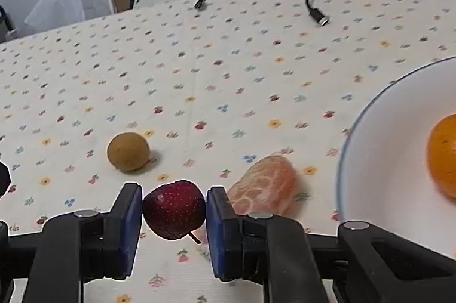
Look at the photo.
Should a person facing the camera turn left to look at the white plate at column 392, row 105?
[a] no [b] yes
b
The white plate at column 392, row 105 lands on which side, right or left, if the image is flipped top-to-bottom?
[a] left [b] right
b
